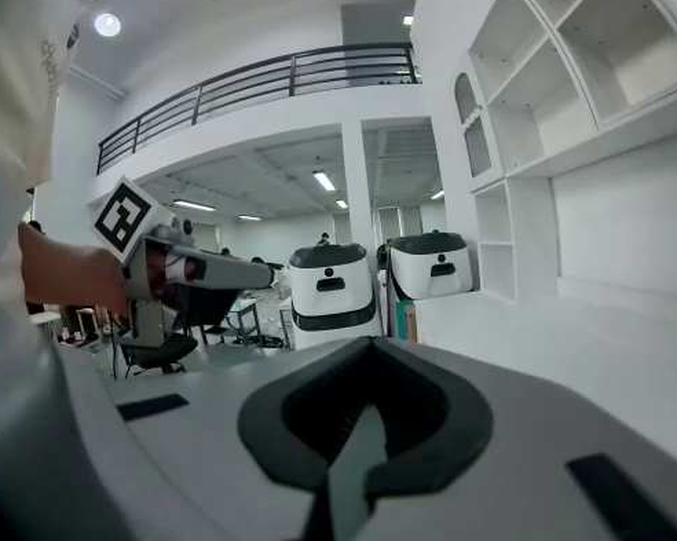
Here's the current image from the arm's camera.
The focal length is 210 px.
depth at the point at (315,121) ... 6.4 ft.
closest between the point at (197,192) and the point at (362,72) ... The point at (362,72).
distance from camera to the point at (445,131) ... 4.9 ft.
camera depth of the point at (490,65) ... 1.6 ft.
